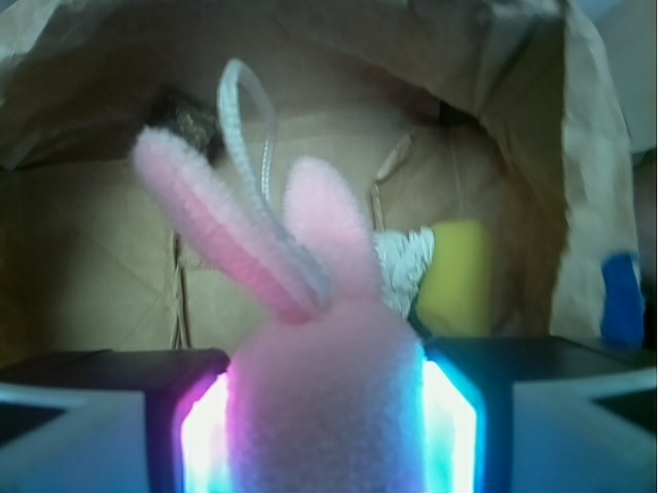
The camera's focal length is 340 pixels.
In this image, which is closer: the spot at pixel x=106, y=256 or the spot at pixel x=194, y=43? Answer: It looks like the spot at pixel x=194, y=43 is nearer.
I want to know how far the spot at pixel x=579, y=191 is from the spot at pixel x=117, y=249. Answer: About 19 cm.
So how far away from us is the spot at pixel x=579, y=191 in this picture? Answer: 8 cm, roughly.
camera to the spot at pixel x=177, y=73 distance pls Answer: I'd say 16 cm.
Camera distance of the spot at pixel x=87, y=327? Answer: The camera is 17 cm from the spot at pixel x=87, y=327.
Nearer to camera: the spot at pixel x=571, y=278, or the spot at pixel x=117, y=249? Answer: Looks like the spot at pixel x=571, y=278.
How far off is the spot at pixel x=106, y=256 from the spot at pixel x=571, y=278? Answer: It's about 20 cm.
